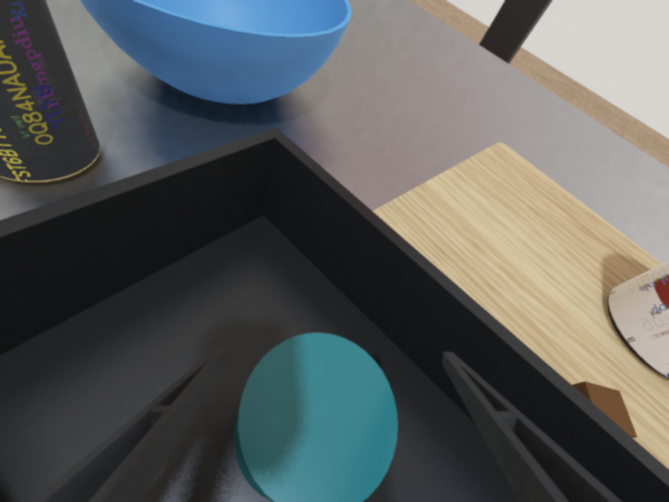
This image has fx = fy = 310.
Subtracting the depth of the bin at (244, 290) from that of the spot at pixel (600, 328) gives 60mm.
The spot at pixel (127, 252) appears at a camera distance of 129mm.
The camera sees the bowl at (224, 49) at a depth of 175mm.
The distance from the camera to the cylinder at (316, 422) is 91mm.
